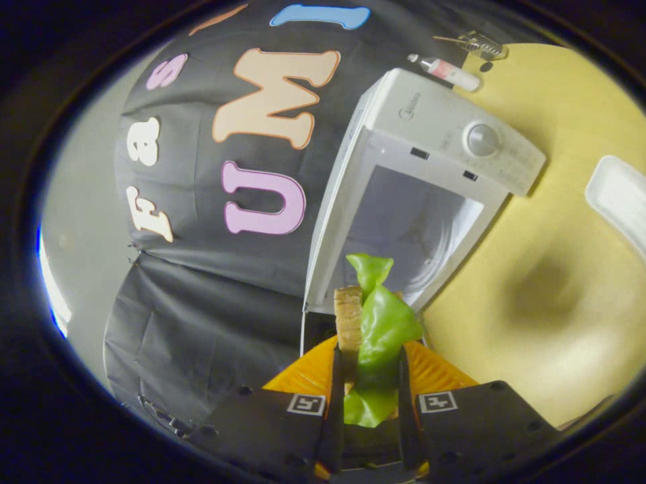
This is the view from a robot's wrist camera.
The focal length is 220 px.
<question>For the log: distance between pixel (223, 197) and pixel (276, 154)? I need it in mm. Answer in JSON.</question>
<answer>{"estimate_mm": 246}</answer>
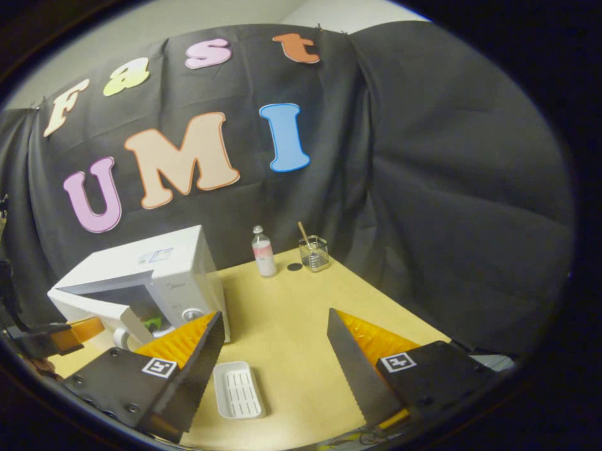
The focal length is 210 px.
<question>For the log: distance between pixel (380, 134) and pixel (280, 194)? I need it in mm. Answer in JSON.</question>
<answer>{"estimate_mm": 545}</answer>
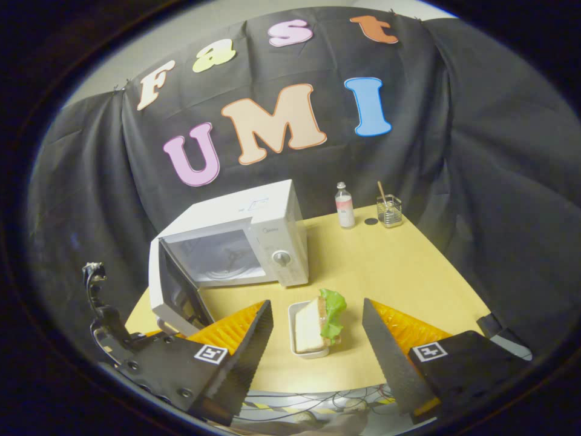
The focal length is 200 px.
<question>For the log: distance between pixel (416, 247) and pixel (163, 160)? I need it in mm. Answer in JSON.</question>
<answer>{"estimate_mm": 1133}</answer>
